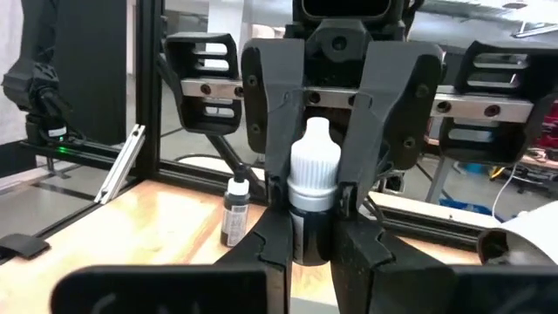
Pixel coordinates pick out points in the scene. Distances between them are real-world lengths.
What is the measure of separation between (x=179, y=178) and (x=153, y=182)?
0.049 m

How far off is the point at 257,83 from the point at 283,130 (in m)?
0.037

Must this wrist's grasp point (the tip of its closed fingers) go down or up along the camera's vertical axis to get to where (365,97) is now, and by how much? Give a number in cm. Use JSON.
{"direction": "up", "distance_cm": 4.6}

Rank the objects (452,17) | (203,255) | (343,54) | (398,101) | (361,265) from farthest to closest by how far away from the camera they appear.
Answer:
1. (452,17)
2. (203,255)
3. (343,54)
4. (398,101)
5. (361,265)

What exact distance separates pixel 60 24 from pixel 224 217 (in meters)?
0.489

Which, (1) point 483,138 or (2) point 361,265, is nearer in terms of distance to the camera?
(2) point 361,265

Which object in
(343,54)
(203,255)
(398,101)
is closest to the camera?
(398,101)

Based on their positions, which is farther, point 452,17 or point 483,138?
point 452,17

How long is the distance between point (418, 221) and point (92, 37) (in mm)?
2863

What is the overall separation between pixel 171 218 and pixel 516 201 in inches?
146.20

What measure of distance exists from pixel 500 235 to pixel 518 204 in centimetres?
336.8

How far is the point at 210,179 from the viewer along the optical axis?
1.835 ft

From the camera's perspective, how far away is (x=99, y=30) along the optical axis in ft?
7.935

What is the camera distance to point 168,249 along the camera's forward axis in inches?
14.54

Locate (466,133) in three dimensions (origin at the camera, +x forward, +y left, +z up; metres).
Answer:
(0.156, -0.103, 0.014)

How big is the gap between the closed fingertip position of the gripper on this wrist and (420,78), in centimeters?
8.7

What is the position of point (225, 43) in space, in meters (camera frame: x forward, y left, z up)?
(0.159, 0.032, 0.065)

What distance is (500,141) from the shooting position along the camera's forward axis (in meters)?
0.150

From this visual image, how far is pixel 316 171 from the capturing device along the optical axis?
0.297ft

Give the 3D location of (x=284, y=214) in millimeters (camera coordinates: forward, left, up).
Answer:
(87, -1, -17)

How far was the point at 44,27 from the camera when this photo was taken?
19.36 inches

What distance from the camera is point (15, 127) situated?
1861 mm

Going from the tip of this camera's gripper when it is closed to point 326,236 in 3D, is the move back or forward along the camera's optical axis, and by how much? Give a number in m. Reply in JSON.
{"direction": "back", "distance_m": 0.018}

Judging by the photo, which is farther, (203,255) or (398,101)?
(203,255)

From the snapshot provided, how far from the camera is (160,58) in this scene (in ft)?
1.579

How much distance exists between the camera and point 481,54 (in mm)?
137

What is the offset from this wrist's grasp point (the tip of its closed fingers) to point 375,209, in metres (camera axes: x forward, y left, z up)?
(0.397, -0.159, -0.074)
